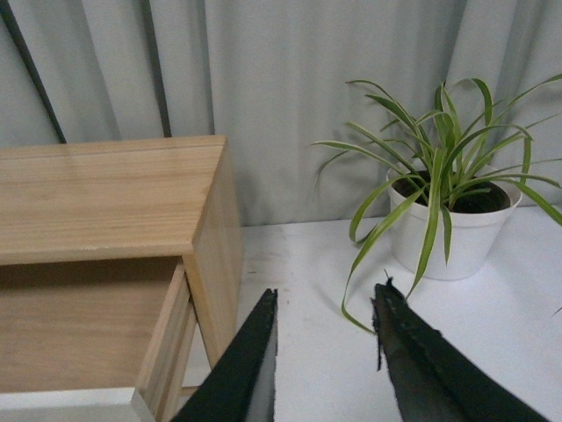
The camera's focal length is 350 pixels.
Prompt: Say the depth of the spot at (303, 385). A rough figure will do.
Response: That's 0.39 meters.

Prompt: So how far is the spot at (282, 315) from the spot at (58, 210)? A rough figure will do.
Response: Around 0.30 meters.

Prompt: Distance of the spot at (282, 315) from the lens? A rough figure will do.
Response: Roughly 0.48 meters.

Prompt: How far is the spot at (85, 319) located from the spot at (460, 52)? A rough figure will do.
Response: Somewhere around 0.56 meters.

